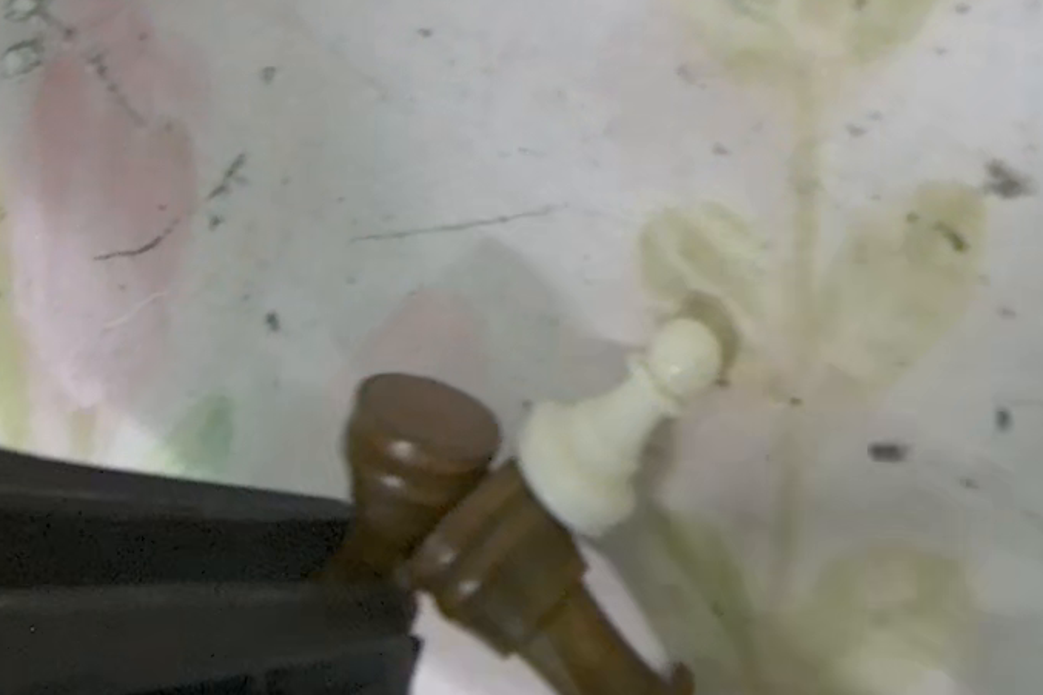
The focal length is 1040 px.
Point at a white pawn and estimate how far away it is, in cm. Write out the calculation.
Pixel: (583, 439)
Opposite edges: (548, 511), (675, 318)
Apparent span = sqrt((675 - 548)^2 + (511 - 318)^2) = 231 px
Real span ≈ 2.5 cm
Depth = focal length * real span / apparent span = 1040 * 2.5 / 231 = 11.3 cm
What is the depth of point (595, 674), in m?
0.11
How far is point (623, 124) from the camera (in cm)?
12.5
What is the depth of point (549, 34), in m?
0.13
